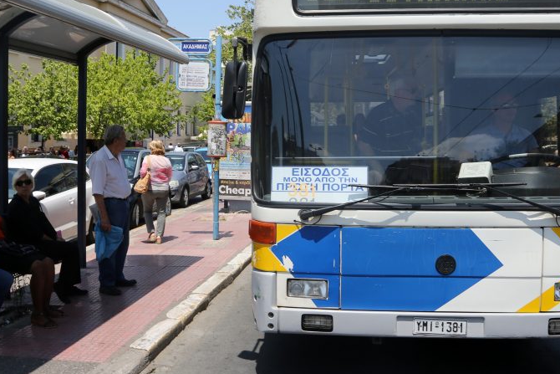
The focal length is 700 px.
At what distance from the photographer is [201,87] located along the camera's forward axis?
13563 millimetres

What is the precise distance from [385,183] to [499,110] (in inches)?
38.3

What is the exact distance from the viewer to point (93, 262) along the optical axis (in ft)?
33.2

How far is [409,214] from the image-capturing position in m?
4.93

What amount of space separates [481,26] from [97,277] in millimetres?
5960

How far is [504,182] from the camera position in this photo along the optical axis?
4.95 m

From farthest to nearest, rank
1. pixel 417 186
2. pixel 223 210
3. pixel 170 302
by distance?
1. pixel 223 210
2. pixel 170 302
3. pixel 417 186

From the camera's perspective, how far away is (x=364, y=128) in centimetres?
505

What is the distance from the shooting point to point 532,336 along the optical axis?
4.99m

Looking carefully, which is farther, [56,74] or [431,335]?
[56,74]

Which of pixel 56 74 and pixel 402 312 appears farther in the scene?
pixel 56 74

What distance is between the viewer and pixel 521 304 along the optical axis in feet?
16.3

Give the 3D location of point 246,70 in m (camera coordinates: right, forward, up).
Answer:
(-0.26, 5.41, 0.91)

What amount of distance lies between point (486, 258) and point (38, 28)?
17.3 feet

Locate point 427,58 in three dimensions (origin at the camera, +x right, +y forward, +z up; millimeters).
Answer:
(1076, 5092, 941)

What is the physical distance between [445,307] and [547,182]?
3.73ft

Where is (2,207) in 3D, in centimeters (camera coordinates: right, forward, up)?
(-293, 731, -21)

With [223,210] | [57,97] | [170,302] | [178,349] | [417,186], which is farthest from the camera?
[57,97]

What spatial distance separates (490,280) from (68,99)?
92.4ft

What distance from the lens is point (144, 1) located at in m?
48.6

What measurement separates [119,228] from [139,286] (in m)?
0.95

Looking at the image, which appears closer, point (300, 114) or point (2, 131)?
point (300, 114)

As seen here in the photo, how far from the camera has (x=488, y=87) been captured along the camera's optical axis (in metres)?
5.03
